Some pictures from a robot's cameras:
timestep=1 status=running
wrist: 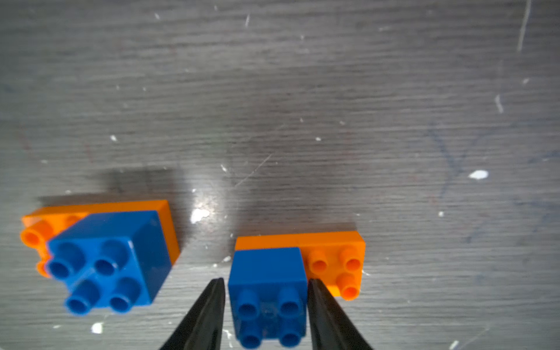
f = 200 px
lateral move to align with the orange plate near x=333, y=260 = right by 28 mm
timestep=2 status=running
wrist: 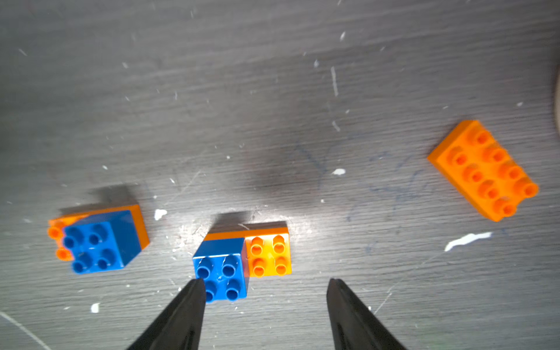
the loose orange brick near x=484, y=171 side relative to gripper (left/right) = right
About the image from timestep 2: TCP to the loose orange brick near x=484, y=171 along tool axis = 49 mm
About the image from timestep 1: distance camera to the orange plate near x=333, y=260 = 94 mm
